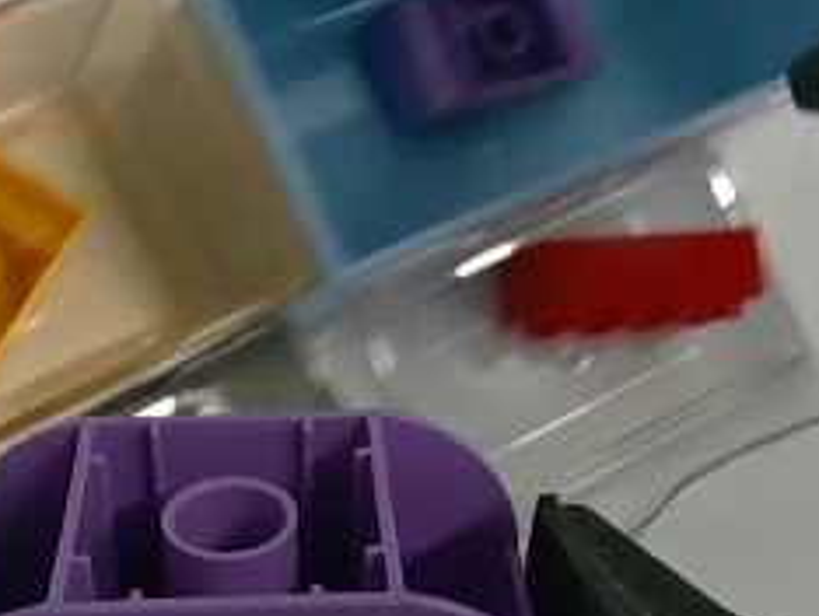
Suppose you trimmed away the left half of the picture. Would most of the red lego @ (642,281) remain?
yes

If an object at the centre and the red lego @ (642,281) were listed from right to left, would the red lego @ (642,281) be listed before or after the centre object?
before

